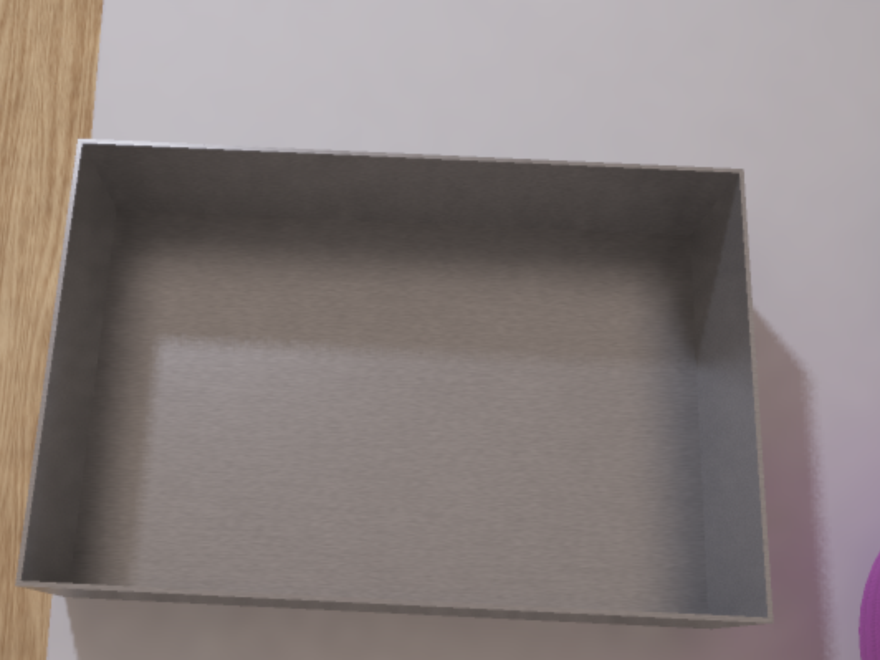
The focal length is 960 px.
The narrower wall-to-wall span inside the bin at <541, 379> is 215 mm.
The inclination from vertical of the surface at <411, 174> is 0 deg.
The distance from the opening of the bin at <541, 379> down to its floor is 73 mm.
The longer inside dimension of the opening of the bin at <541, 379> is 327 mm.
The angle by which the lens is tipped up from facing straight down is 20 deg.
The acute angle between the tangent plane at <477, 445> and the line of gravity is 90 deg.
